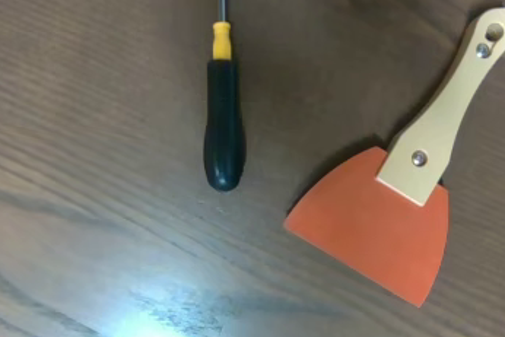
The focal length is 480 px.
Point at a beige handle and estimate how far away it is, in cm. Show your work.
Position in the image: (412, 169)
Edge pixels: (400, 193), (496, 9)
Apparent size = sqrt((496 - 400)^2 + (193 - 9)^2) = 208 px
True size: about 12.3 cm
Depth = focal length * true size / apparent size = 480 * 12.3 / 208 = 28.4 cm
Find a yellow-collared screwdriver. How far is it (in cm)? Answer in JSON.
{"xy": [224, 140], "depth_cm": 27.4}
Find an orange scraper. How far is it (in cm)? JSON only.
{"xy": [369, 215], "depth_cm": 28.3}
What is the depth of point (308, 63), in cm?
29.3
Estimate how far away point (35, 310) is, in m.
0.29
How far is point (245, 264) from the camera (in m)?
0.30
